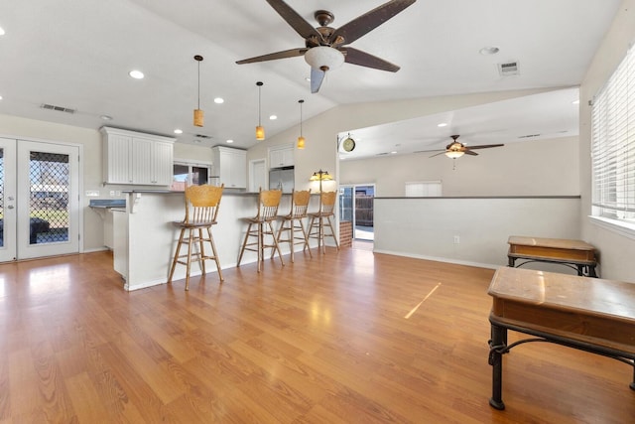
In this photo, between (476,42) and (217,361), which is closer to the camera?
(217,361)

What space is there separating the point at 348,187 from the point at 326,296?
674cm

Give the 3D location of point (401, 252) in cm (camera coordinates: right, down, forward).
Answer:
(147, 71, 464)

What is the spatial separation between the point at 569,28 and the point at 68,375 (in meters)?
4.23

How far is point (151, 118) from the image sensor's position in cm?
495

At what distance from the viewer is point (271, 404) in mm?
1246

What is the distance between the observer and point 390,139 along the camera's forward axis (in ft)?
19.9

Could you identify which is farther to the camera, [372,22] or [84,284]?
[84,284]

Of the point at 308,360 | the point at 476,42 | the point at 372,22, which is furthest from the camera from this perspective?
the point at 476,42

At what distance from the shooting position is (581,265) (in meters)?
2.36

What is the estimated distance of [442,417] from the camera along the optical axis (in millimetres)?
1168

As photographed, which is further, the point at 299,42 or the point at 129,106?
the point at 129,106

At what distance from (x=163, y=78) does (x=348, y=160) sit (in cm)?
623

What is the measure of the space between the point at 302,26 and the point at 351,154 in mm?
5954

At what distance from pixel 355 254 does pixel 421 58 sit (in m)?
3.06

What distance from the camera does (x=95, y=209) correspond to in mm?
5070

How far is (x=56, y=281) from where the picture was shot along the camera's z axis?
3.19m

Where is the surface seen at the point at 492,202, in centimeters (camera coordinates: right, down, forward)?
(253, -14, 382)

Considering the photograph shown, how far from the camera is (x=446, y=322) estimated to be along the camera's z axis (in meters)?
2.08

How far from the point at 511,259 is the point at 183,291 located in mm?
3412

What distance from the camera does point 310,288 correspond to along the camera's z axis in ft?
9.36

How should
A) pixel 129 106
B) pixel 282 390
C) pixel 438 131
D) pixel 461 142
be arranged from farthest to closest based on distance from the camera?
pixel 461 142, pixel 438 131, pixel 129 106, pixel 282 390

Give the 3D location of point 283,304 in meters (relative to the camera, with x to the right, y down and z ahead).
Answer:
(-0.31, 0.85, 2.42)
